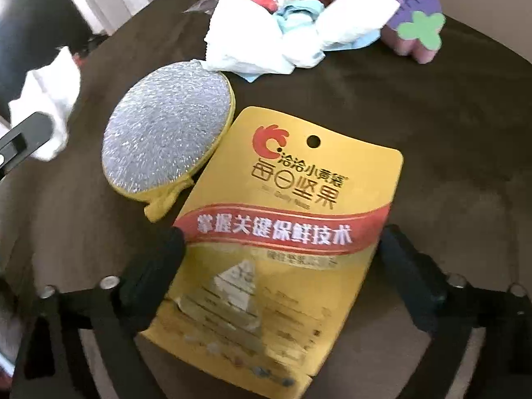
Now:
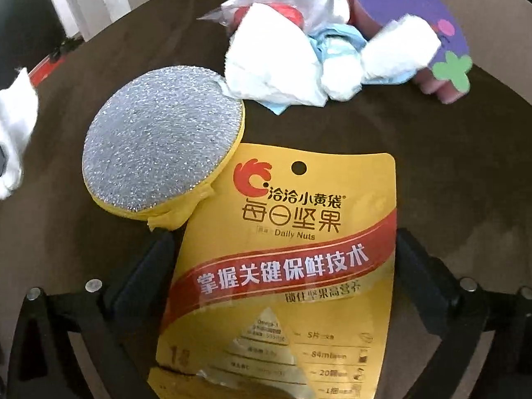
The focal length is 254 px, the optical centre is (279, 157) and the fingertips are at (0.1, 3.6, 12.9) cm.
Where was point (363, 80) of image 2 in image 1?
[322, 47]
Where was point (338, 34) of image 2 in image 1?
[297, 9]
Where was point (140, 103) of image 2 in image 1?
[149, 98]
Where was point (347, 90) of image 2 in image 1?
[309, 58]
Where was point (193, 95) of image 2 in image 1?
[190, 93]
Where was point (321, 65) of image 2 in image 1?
[283, 38]
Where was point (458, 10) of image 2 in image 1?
out of view
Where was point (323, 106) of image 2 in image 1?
[290, 74]
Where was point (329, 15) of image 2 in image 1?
out of view
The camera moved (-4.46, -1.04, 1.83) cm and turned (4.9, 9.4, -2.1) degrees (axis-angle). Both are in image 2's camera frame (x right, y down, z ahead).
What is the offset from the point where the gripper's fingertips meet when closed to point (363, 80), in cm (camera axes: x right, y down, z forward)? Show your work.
In image 1: (322, 47)
Lens distortion: small
Without the rotation = (322, 47) rotated by (-4.9, -9.4, 2.1) degrees = (283, 74)
Parallax in x = 283 − 363 = -80 px
Pixels from centre = 283 − 279 = 4 px
Depth = (focal length × move right − pixels from centre × move ahead) ÷ parallax = (254 × (-4.46) − 4 × 1.83) ÷ (-80) = (-1132.84 − 7.32) ÷ (-80) = -1140.16 ÷ (-80) = 14.3 cm
Right of the camera ≈ 5.0 cm
Down from the camera ≈ -4.7 cm
From the fingertips = (right, down, depth) − fingertips = (5.0, -4.7, 14.3) − (0.1, 3.6, 12.9) = (4.9, -8.3, 1.4) cm
Between the fingers? no
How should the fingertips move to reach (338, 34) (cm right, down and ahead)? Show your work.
In image 1: (297, 9)
Lens distortion: large, but it has little effect on this depth
Without the rotation = (297, 9) rotated by (-4.9, -9.4, 2.1) degrees = (260, 37)
Parallax in x = 260 − 338 = -78 px
Pixels from centre = 260 − 279 = -19 px
Depth = (focal length × move right − pixels from centre × move ahead) ÷ parallax = (254 × (-4.46) − (-19) × 1.83) ÷ (-78) = (-1132.84 − (-34.77)) ÷ (-78) = -1098.07 ÷ (-78) = 14.1 cm
Right of the camera ≈ 3.6 cm
Down from the camera ≈ -7.6 cm
From the fingertips = (right, down, depth) − fingertips = (3.6, -7.6, 14.1) − (0.1, 3.6, 12.9) = (3.5, -11.2, 1.2) cm
Between the fingers? no
